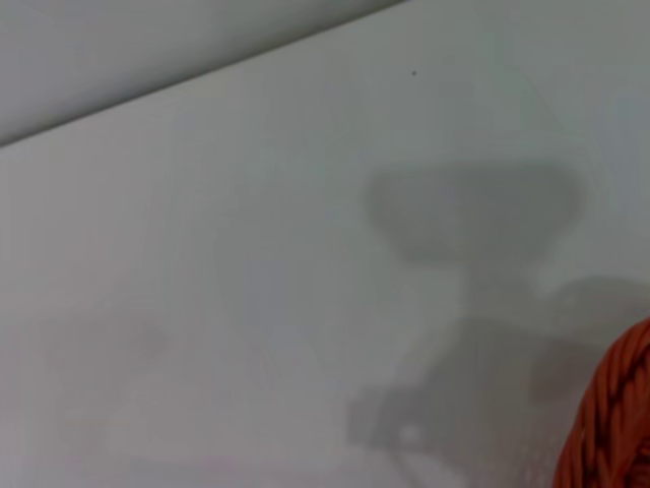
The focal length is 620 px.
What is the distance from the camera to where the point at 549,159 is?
310 millimetres

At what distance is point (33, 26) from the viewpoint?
1.073 ft

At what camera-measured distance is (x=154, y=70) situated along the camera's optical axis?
0.389m

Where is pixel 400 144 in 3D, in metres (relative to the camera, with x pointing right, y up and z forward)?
(0.044, 0.055, 0.331)

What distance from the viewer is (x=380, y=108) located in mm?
340

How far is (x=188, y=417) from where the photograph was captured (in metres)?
0.315

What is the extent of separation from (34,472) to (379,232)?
0.220m

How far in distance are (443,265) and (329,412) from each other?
0.091m

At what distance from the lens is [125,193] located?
365 millimetres

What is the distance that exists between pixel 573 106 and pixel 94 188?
0.886 feet

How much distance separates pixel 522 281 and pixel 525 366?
40 mm

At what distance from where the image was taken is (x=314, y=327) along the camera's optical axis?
1.027 ft

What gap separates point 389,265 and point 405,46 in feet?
0.417

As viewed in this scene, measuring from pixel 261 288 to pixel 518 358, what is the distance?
0.432 ft

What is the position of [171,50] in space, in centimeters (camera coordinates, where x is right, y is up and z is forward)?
(-8.9, 11.9, 37.7)

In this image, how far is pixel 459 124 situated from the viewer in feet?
1.071

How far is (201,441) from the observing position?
0.310 metres

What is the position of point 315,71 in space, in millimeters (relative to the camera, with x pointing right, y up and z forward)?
(-2, 101, 358)
